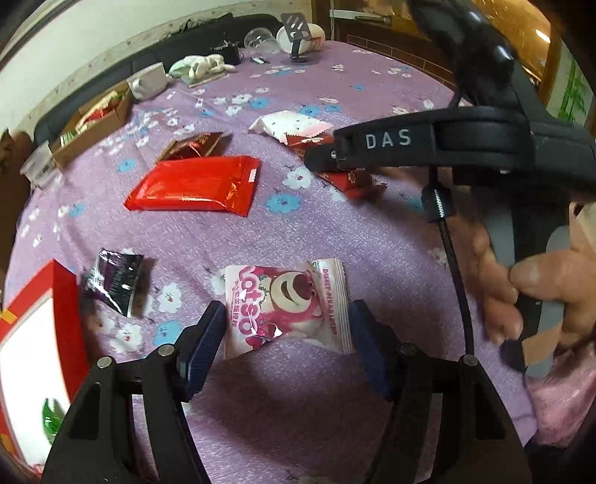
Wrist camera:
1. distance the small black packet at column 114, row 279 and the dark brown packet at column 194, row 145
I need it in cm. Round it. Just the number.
14
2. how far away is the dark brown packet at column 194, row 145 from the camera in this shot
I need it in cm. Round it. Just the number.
19
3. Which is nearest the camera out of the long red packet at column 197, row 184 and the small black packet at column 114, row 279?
small black packet
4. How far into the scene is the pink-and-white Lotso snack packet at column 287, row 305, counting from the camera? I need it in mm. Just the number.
120
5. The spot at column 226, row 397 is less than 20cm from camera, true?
yes
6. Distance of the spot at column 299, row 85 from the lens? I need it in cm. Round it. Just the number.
29
